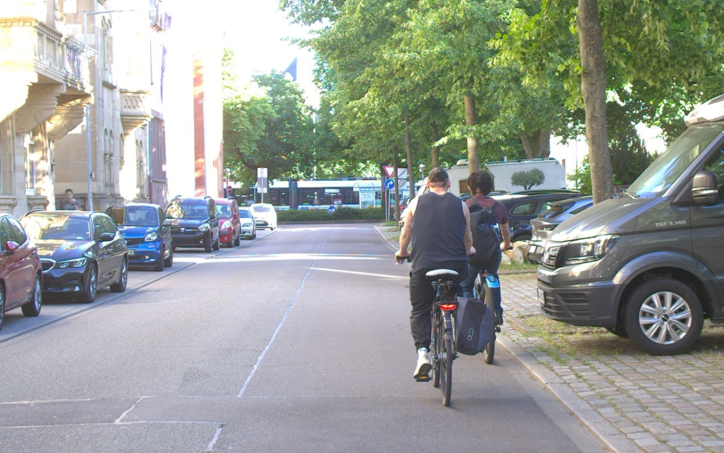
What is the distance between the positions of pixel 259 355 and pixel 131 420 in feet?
14.3

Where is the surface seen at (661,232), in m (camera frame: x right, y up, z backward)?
(2.69, -0.05, -12.78)

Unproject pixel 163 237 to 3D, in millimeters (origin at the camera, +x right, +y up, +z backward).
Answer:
(-4523, -255, -32345)

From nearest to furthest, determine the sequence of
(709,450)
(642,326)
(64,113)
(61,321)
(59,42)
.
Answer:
1. (709,450)
2. (642,326)
3. (61,321)
4. (59,42)
5. (64,113)

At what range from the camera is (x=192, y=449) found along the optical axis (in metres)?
8.76

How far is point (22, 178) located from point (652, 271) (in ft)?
73.4

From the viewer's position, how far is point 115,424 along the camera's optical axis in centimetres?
978

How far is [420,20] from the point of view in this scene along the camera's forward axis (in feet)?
97.5

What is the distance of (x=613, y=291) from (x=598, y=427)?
10.8 ft

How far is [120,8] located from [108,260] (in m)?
25.1

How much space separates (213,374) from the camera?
41.1 feet

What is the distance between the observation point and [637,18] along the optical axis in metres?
17.8

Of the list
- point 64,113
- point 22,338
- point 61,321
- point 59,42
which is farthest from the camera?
point 64,113

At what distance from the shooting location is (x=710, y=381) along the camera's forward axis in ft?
37.2

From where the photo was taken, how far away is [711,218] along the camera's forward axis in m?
12.8

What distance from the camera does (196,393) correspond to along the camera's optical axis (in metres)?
11.3

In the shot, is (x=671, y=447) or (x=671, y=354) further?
(x=671, y=354)

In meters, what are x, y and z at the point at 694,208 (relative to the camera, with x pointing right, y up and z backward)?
(2.97, 0.16, -12.72)

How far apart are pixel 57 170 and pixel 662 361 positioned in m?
25.9

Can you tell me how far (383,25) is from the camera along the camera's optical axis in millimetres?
28207

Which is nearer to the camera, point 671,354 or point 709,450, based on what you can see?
point 709,450

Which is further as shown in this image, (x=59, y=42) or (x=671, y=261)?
(x=59, y=42)

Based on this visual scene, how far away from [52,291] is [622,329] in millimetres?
9733
